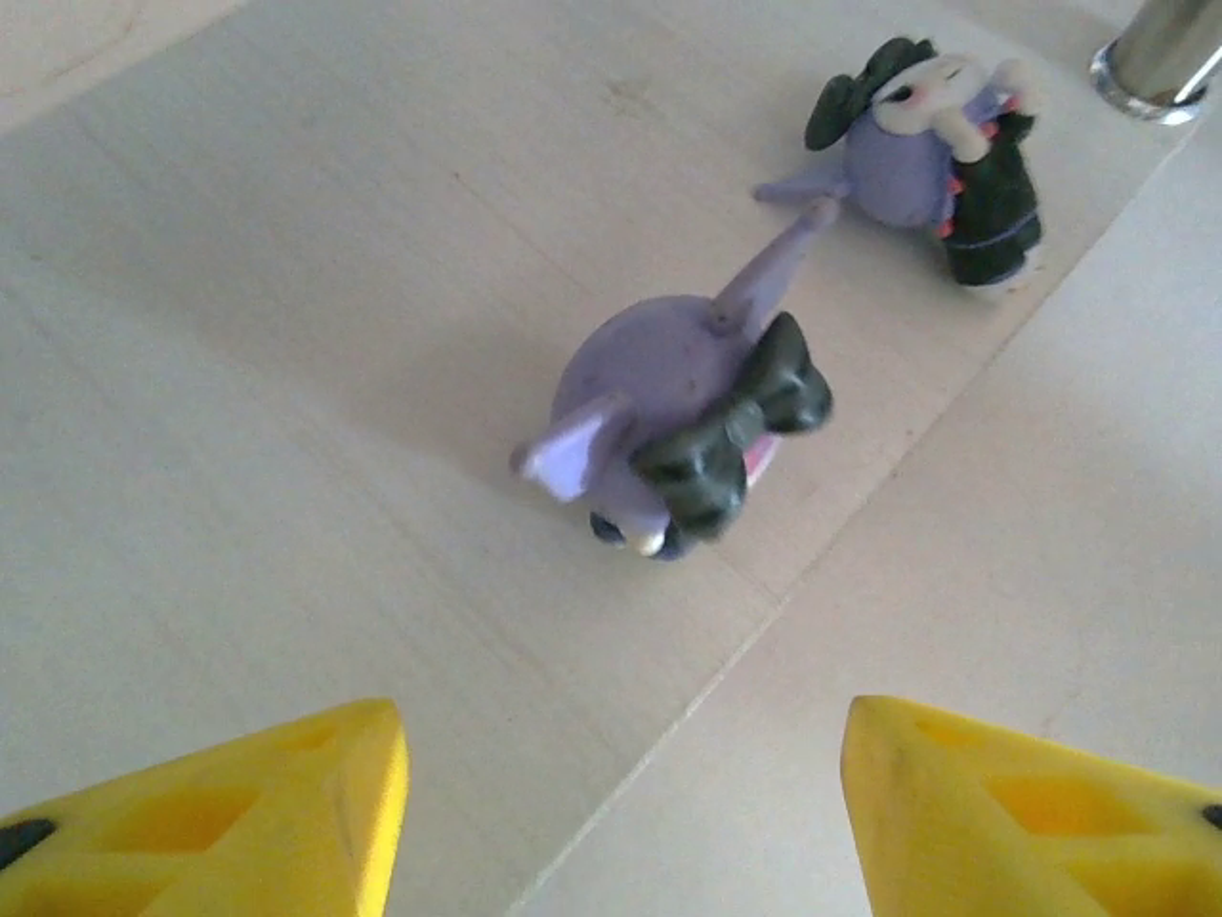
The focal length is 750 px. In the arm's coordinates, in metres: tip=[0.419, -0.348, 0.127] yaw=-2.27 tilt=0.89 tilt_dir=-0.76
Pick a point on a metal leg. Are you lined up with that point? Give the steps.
Metal leg: pixel (1165, 48)
Spot straight below the gripper: (605, 757)
Error right in the picture: about 0.140 m
Error up in the picture: about 0.165 m
Picture right, in the arm's axes = (cos(yaw), sin(yaw)) = (cos(-2.27), sin(-2.27)) = (-0.644, -0.765)
Picture up, in the arm's axes = (-sin(yaw), cos(yaw)) = (0.765, -0.644)
Move = error right * picture right + error up * picture up = 0.140 * (-0.644, -0.765) + 0.165 * (0.765, -0.644) = (0.036, -0.213) m
Goal = tip + move = (0.419, -0.348) + (0.036, -0.213) = (0.455, -0.561) m
Length of the move = sqrt(0.036^2 + (-0.213)^2) = 0.216 m
Lined up (within 0.02 m)? 0.216 >= 0.02, so no
